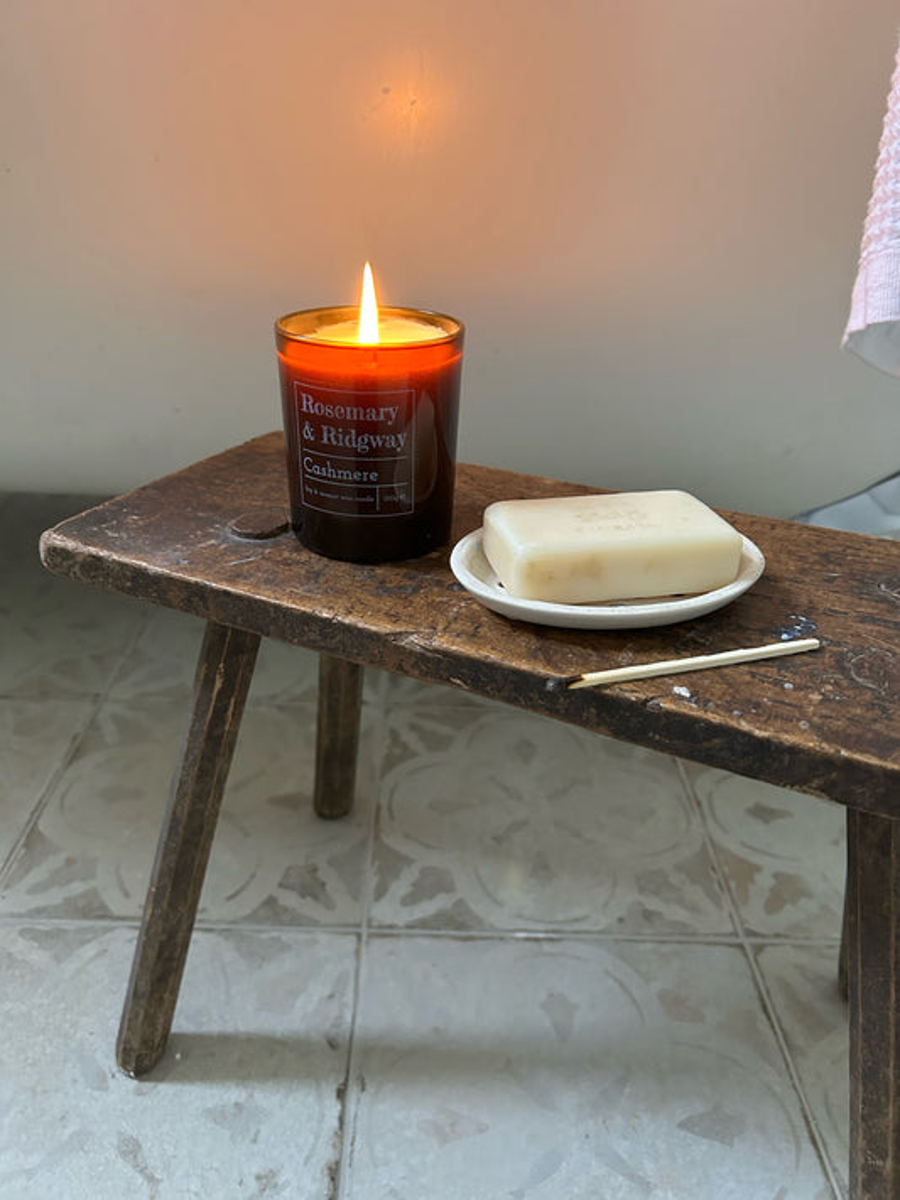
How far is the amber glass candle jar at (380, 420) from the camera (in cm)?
39.4
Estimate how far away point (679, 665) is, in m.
0.334
